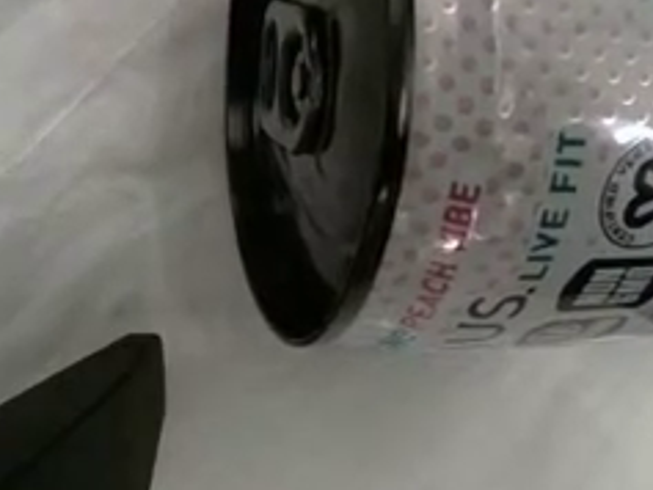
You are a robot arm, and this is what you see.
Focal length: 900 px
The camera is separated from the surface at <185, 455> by 4.7 inches.
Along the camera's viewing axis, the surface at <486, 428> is 5.3 inches out.
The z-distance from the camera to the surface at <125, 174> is 4.6 inches.
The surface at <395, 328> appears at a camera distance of 3.4 inches.
